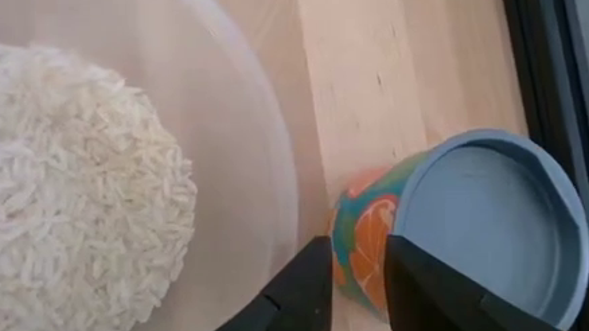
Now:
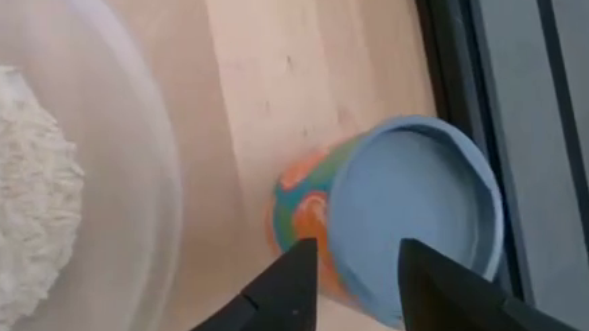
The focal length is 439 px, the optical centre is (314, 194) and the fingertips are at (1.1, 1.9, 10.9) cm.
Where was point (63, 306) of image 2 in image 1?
[172, 315]
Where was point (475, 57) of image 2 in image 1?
[573, 74]
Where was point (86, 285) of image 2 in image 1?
[193, 297]
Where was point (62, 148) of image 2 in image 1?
[179, 165]
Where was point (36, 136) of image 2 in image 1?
[158, 153]
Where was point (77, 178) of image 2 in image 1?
[191, 194]
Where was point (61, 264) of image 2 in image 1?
[172, 276]
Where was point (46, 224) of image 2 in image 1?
[162, 236]
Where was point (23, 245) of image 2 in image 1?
[141, 255]
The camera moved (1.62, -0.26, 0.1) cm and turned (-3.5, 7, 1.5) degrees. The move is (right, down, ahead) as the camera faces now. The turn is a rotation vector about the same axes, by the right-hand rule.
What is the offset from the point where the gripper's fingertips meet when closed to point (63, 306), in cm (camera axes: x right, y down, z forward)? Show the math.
Match in image 1: (172, 315)
Lens distortion: small
With the camera's turn undone = (172, 315) rotated by (3.5, -7, -1.5) degrees = (116, 296)
Parallax in x = 116 − 63 = 53 px
Pixels from centre = 116 − 314 = -198 px
Depth = (focal length × move right − pixels from centre × move ahead) ÷ parallax = (439 × 1.62 − (-198) × 0.1) ÷ 53 = (711.18 − (-19.8)) ÷ 53 = 730.98 ÷ 53 = 13.8 cm
Right of the camera = (x − centre x) × depth ÷ focal length = (63 − 314) × 13.8 ÷ 439 = -7.9 cm
Down from the camera = (y − centre y) × depth ÷ focal length = (306 − 194) × 13.8 ÷ 439 = 3.5 cm
Offset = (right, down, depth) − fingertips = (-7.9, 3.5, 13.8) − (1.1, 1.9, 10.9) = (-9.0, 1.6, 2.9) cm
Between the fingers? no
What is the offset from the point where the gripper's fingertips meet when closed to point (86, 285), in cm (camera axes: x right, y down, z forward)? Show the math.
Match in image 1: (193, 297)
Lens distortion: small
With the camera's turn undone = (193, 297) rotated by (3.5, -7, -1.5) degrees = (137, 277)
Parallax in x = 137 − 86 = 51 px
Pixels from centre = 137 − 314 = -177 px
Depth = (focal length × move right − pixels from centre × move ahead) ÷ parallax = (439 × 1.62 − (-177) × 0.1) ÷ 51 = (711.18 − (-17.7)) ÷ 51 = 728.88 ÷ 51 = 14.3 cm
Right of the camera = (x − centre x) × depth ÷ focal length = (86 − 314) × 14.3 ÷ 439 = -7.4 cm
Down from the camera = (y − centre y) × depth ÷ focal length = (285 − 194) × 14.3 ÷ 439 = 3.0 cm
Offset = (right, down, depth) − fingertips = (-7.4, 3.0, 14.3) − (1.1, 1.9, 10.9) = (-8.5, 1.1, 3.4) cm
Between the fingers? no
